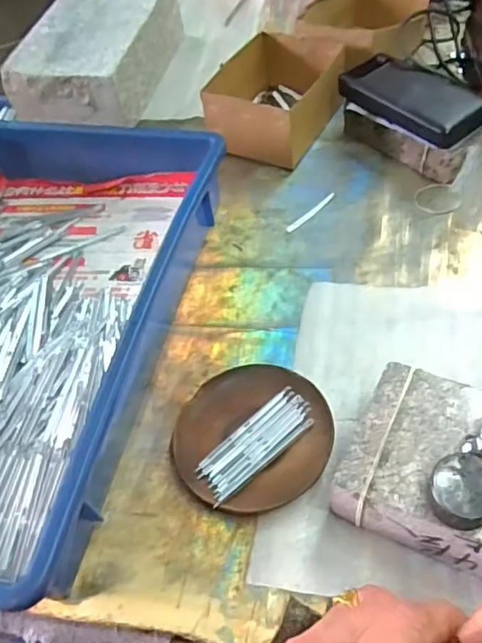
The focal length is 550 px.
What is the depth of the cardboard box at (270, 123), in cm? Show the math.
Edges: (200, 100), (341, 100)
Real span ≈ 16.4 cm
Apparent span = 341 - 200 = 141 px
Depth = focal length * real span / apparent span = 550 * 16.4 / 141 = 64.0 cm
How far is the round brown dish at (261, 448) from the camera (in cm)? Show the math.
Edges: (171, 438), (334, 438)
Real span ≈ 12.3 cm
Apparent span = 334 - 171 = 163 px
Depth = focal length * real span / apparent span = 550 * 12.3 / 163 = 41.5 cm
